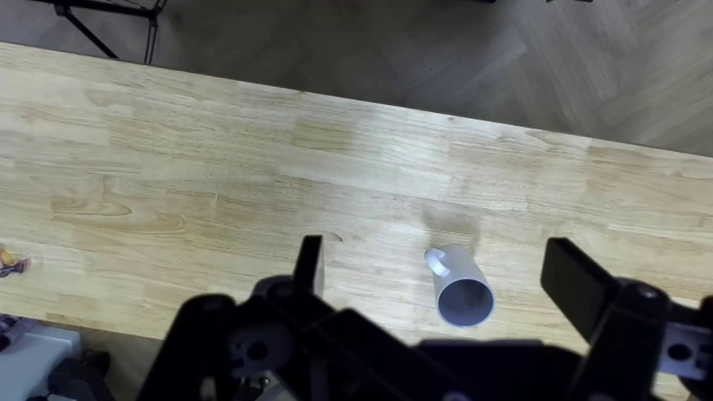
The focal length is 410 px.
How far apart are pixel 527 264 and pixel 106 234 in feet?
2.43

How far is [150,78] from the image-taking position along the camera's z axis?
0.64m

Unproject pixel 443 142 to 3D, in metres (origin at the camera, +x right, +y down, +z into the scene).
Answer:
(0.136, -0.091, 0.643)

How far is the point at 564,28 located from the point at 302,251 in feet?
4.38

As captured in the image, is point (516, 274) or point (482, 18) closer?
point (516, 274)

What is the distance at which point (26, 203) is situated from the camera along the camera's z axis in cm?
72.4

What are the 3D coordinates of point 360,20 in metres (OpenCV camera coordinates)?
(0.013, -0.546, 1.248)

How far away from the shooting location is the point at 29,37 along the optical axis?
53.65 inches

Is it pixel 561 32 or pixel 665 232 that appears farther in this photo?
pixel 561 32

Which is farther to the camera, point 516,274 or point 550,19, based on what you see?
point 550,19

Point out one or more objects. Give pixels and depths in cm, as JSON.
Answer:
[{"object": "mug", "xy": [453, 267], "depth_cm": 61.2}]

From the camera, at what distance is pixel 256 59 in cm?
131.1

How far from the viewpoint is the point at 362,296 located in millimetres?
746

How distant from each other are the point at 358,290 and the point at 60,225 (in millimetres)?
544

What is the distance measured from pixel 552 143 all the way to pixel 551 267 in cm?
54.3

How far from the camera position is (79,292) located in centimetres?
78.2

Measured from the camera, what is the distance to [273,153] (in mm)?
666

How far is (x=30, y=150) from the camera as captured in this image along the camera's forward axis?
27.19 inches
